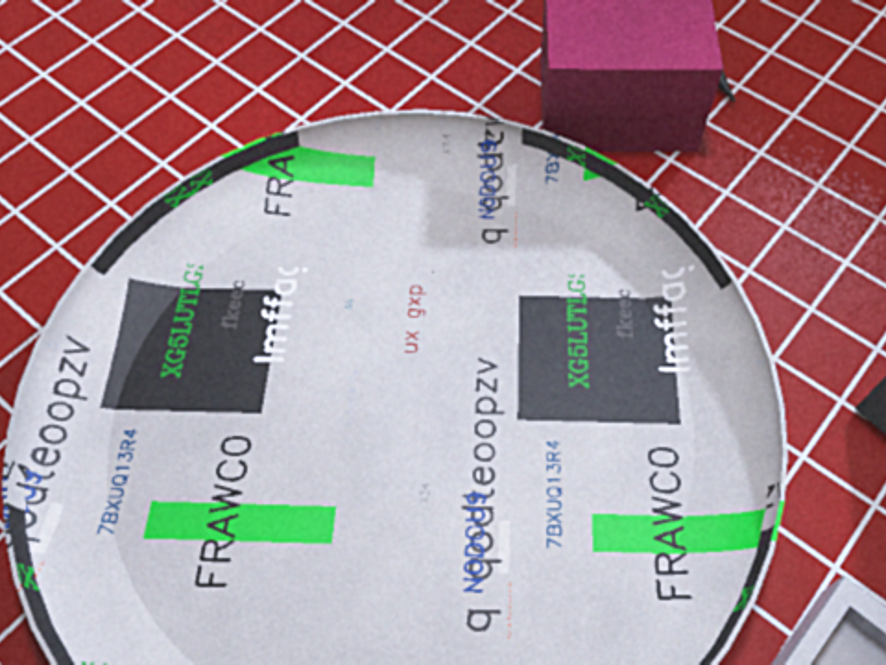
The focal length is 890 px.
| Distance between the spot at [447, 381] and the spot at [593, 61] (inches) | 4.8 in |
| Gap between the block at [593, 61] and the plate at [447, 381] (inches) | 0.3 in |
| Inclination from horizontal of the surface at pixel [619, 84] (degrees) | 90° |
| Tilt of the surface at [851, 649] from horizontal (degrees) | 0° |
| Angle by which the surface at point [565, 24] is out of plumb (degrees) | 90° |
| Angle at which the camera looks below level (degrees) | 60° |
